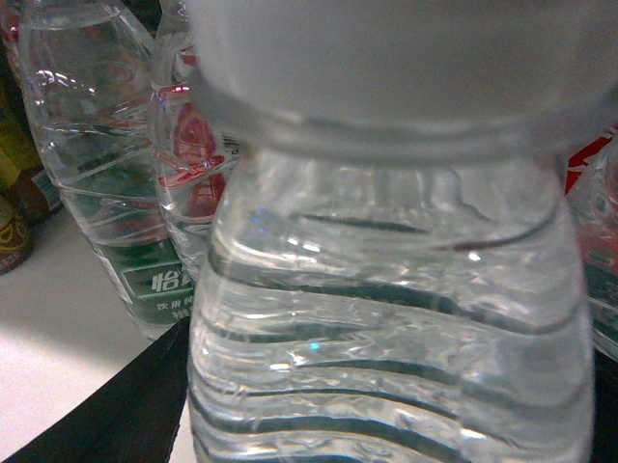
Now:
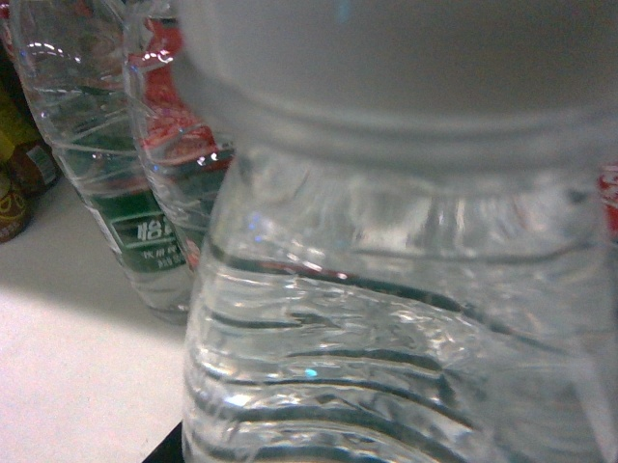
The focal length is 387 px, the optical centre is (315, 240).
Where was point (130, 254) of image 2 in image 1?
[143, 305]
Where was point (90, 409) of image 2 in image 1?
out of view
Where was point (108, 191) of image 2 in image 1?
[121, 239]
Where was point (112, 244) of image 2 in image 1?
[122, 294]
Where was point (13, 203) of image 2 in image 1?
[14, 232]
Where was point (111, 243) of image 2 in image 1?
[121, 293]
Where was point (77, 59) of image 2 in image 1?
[92, 89]
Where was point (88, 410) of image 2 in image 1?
out of view
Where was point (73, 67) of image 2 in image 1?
[87, 98]
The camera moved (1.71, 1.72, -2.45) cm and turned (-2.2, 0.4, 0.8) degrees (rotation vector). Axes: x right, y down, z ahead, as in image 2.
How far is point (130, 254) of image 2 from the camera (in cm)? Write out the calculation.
In image 1: (143, 305)
Lens distortion: small
Without the rotation = (143, 305) rotated by (2.2, -0.4, -0.8) degrees = (142, 292)
Disparity in y = 292 - 254 = 38 px
Pixels from centre = 292 - 240 = 52 px
Depth = (focal length · move down - pixels from centre · move ahead) / disparity = (387 · 1.72 - 52 · (-2.45)) / 38 = (665.64 - (-127.4)) / 38 = 793.04 / 38 = 20.9 cm
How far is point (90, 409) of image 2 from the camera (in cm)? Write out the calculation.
In image 1: out of view, so can't triangulate
Estimated depth ≈ 22.8 cm
